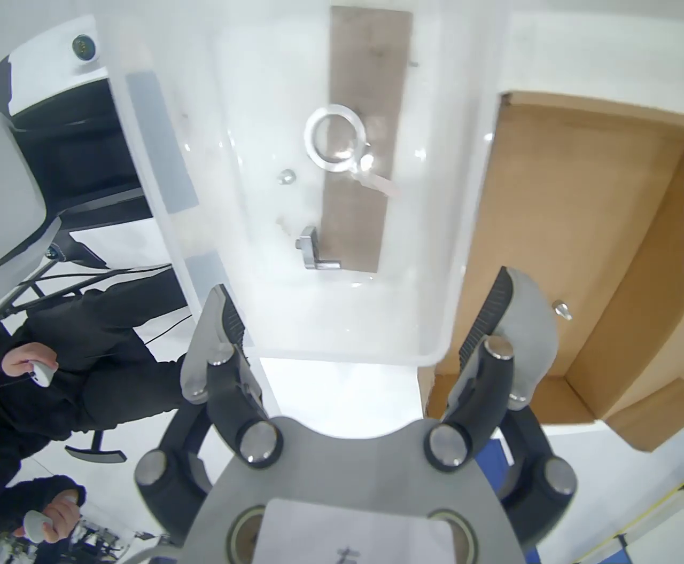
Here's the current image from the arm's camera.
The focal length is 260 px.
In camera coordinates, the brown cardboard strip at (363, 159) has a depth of 222 mm.
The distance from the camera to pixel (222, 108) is 205 mm.
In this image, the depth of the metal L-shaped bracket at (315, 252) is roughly 253 mm.
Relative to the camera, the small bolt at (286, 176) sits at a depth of 231 mm.
